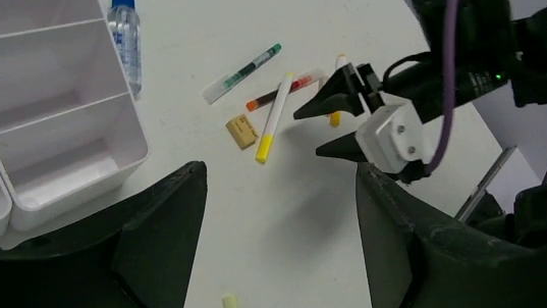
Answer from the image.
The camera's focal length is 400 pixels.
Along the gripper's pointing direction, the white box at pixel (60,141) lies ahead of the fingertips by 103 millimeters.
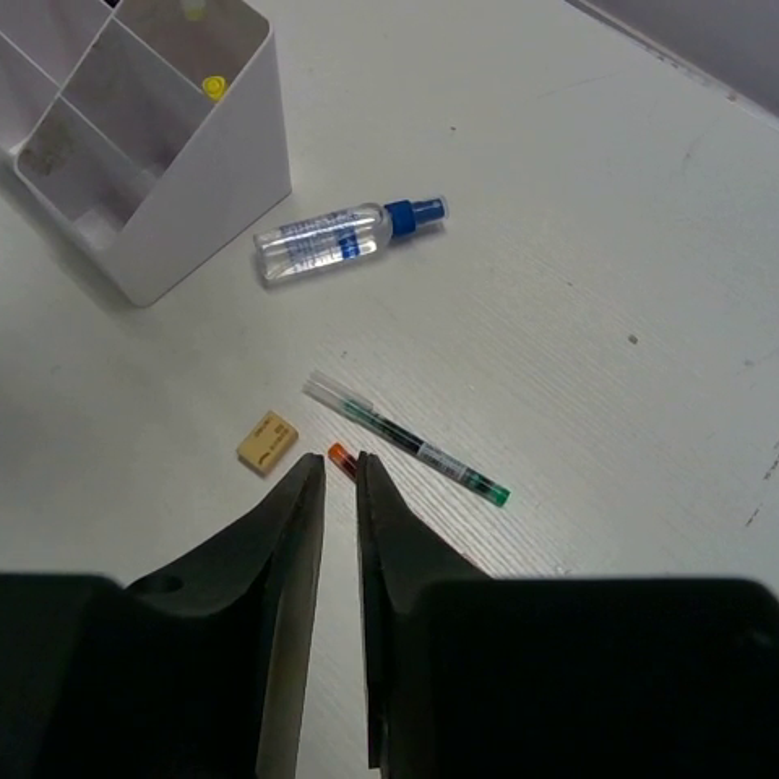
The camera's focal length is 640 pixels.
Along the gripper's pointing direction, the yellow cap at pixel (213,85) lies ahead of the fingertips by 267 millimeters.
